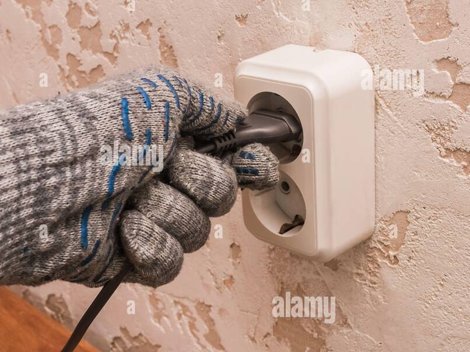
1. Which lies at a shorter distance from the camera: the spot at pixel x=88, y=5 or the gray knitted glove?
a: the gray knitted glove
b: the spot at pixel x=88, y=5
a
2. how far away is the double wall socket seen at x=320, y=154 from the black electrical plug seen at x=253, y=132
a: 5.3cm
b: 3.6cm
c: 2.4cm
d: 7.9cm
b
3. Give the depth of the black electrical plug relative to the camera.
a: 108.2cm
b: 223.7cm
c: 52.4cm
c
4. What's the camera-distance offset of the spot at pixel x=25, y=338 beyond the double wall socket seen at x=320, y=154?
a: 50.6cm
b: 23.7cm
b
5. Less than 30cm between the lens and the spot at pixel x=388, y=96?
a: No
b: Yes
a
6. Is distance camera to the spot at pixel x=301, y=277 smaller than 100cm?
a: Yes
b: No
a
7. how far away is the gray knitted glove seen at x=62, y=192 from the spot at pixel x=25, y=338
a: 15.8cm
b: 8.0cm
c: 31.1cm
c
